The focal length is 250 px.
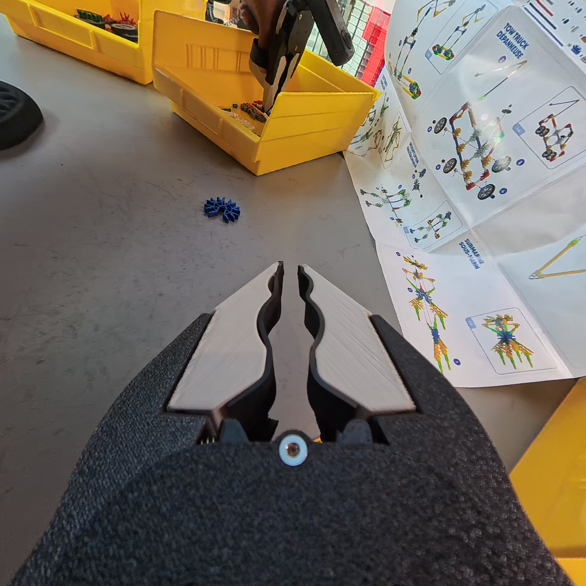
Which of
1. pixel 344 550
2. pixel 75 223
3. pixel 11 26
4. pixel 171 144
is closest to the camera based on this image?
pixel 344 550

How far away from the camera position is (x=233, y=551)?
0.039 metres

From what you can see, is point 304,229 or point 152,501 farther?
point 304,229

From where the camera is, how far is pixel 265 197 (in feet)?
1.032

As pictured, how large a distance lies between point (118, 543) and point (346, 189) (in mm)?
430

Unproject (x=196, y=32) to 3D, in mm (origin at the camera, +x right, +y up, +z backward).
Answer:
(-133, 358, -338)

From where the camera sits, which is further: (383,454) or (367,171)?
(367,171)

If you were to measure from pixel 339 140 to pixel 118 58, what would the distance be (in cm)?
35.7

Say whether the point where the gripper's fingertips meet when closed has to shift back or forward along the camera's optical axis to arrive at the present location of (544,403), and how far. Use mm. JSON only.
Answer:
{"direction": "forward", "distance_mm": 100}

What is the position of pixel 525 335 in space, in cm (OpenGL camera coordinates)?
(23.1, -4.3, -24.4)

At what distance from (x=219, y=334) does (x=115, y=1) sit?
82.1 centimetres

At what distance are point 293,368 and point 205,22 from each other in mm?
472

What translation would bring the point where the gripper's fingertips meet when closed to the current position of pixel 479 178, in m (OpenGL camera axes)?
(0.226, 0.124, -0.146)

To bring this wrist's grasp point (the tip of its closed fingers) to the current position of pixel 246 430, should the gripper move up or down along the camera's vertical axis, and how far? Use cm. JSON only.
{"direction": "down", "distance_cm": 5.5}

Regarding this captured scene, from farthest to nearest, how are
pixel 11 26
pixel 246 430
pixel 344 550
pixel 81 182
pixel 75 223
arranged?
pixel 11 26
pixel 81 182
pixel 75 223
pixel 246 430
pixel 344 550

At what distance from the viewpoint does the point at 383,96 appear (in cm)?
45.0

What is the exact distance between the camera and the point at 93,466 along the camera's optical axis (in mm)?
52

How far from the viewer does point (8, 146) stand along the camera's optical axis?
0.761 feet

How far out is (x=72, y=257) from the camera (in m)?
0.188

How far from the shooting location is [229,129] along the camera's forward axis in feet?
0.981

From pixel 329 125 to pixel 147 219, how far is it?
30.6cm

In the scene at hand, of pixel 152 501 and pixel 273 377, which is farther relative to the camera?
pixel 273 377

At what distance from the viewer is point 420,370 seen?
74 mm

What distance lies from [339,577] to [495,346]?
287 millimetres

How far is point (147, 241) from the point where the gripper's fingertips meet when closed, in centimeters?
14.8

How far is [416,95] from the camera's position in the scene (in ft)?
1.163

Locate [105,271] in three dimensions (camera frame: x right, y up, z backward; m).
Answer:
(-0.145, 0.016, -0.190)
